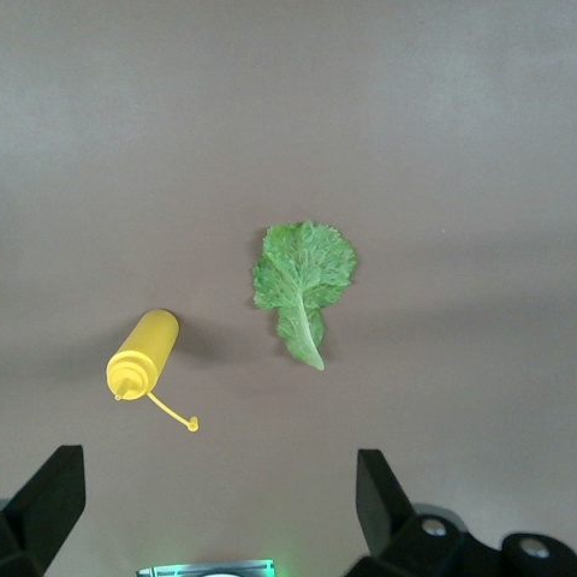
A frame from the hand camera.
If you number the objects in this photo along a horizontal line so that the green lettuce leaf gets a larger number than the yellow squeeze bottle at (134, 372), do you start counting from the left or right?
left
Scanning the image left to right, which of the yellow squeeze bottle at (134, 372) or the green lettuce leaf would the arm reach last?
the green lettuce leaf
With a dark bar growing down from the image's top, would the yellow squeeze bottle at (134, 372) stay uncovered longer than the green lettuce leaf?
yes
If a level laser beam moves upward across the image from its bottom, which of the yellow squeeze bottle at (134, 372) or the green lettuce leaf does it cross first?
the yellow squeeze bottle
